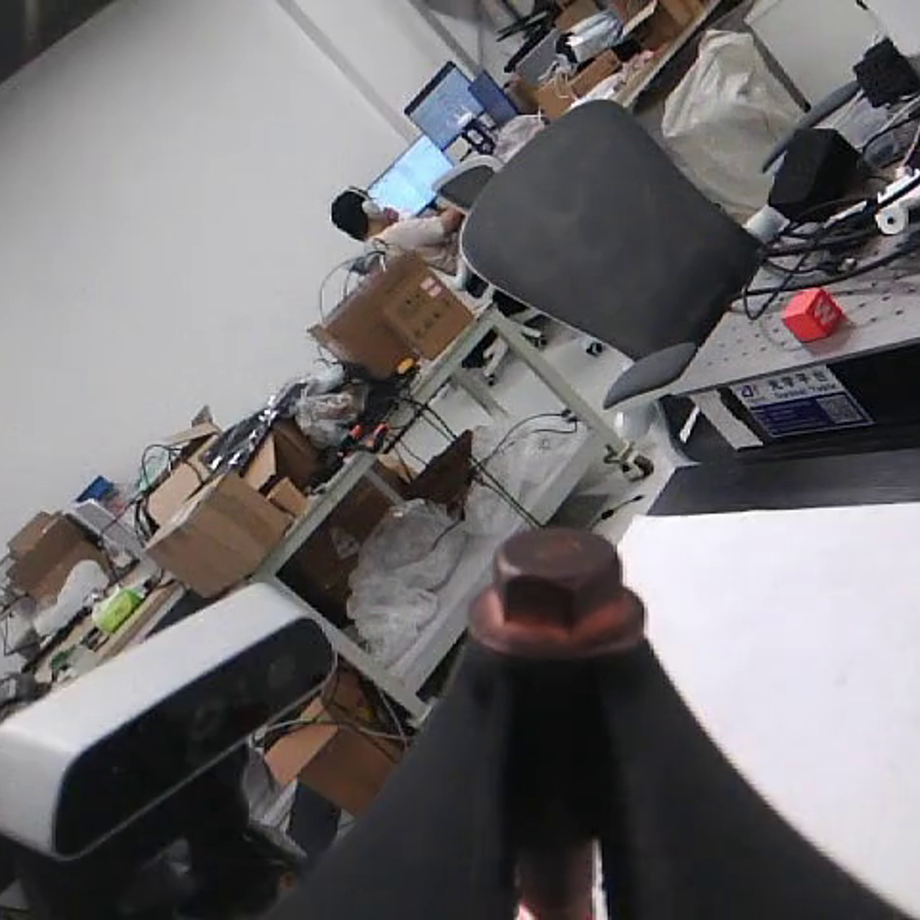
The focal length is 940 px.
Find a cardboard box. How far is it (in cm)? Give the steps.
Position in the image: (227, 528)
Endpoints: (180, 579), (260, 494)
Size in pixels = √((260 − 180)² + (579 − 494)²) = 117 px
Actual size ≈ 31.1 cm
Depth = focal length × actual size ÷ size in pixels = 940 × 31.1 ÷ 117 = 249.9 cm
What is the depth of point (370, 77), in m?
4.62
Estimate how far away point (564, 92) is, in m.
3.87
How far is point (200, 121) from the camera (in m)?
4.40
